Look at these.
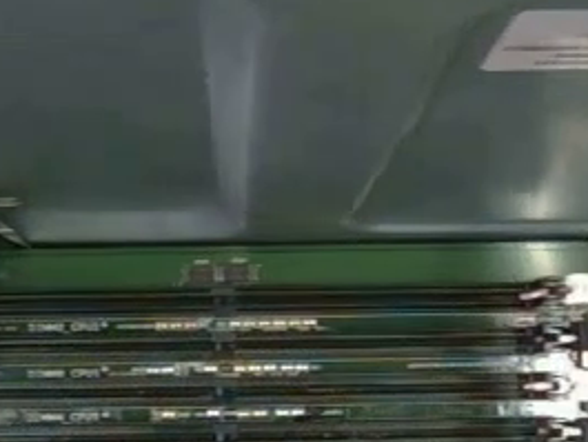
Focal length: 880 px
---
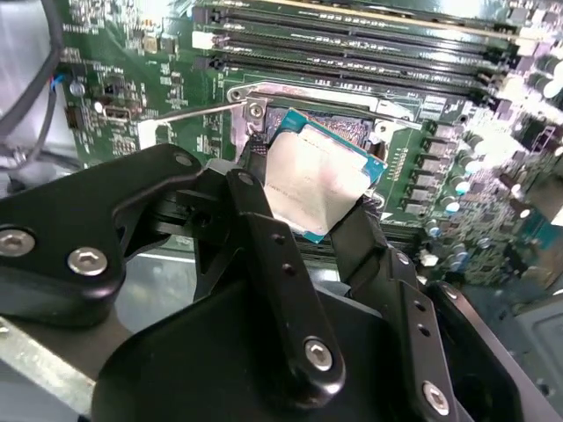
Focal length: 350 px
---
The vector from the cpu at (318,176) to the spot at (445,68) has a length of 95mm.
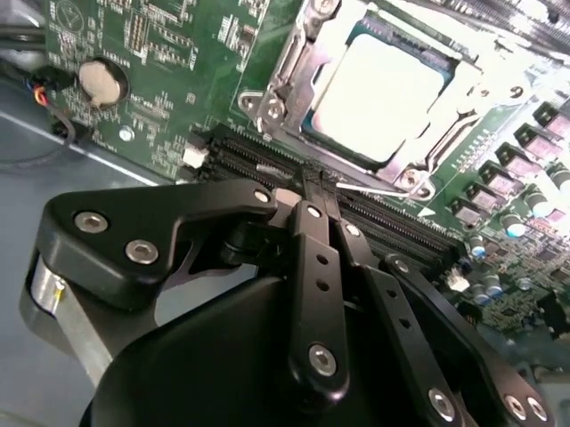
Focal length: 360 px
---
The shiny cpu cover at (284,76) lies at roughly 144mm from the camera.
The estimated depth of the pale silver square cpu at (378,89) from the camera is 138mm.
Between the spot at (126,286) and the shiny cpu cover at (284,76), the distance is 108mm.
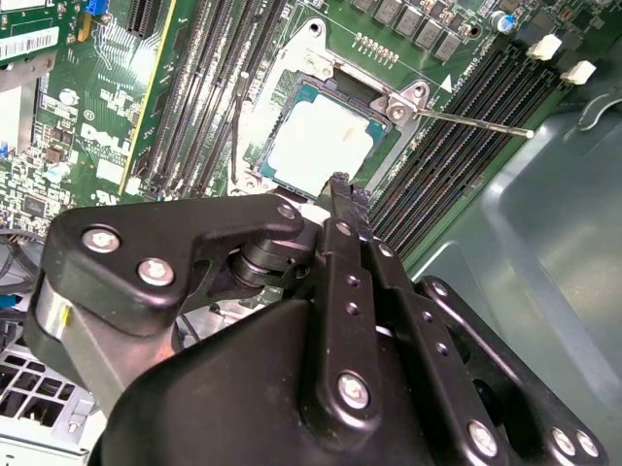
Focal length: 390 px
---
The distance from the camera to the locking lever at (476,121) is 142mm.
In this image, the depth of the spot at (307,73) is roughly 173mm.
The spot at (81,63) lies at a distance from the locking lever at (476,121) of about 176mm.
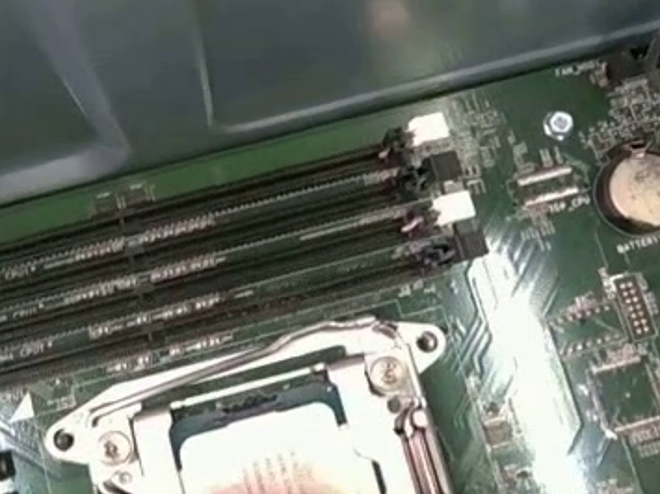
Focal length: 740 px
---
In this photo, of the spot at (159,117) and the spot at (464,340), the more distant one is the spot at (464,340).
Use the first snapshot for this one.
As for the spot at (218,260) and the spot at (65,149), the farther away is the spot at (218,260).
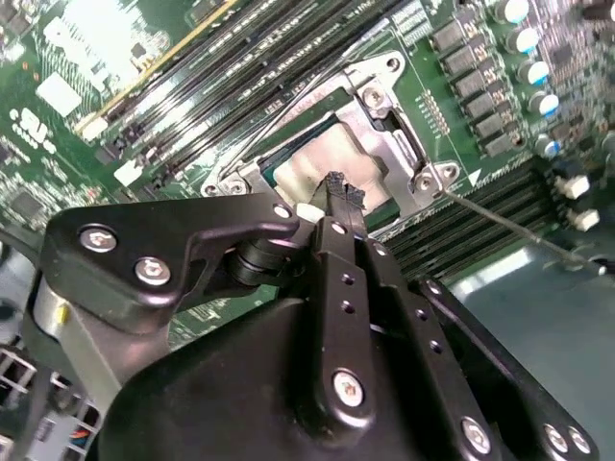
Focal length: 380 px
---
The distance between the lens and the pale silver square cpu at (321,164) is 161mm.
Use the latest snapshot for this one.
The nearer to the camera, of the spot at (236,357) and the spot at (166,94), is the spot at (236,357).
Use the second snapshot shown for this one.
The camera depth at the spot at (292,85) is 184mm.
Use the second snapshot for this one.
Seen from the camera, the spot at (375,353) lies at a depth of 78mm.
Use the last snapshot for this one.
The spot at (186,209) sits 92mm from the camera.
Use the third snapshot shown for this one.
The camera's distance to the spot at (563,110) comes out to 137mm.
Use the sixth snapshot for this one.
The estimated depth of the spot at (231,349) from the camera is 67mm.
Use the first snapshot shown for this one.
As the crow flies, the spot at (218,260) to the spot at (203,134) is 72mm.
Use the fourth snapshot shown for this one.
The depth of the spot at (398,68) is 176mm.
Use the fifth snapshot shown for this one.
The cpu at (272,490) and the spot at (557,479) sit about 71mm from each other.
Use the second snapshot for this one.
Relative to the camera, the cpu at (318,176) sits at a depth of 142mm.
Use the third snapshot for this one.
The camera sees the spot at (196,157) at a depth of 162mm.
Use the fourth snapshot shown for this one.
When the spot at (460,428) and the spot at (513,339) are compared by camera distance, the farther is the spot at (513,339).
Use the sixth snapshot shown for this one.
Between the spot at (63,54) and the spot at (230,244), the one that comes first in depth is the spot at (230,244).
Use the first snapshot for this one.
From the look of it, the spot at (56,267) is 199mm from the camera.
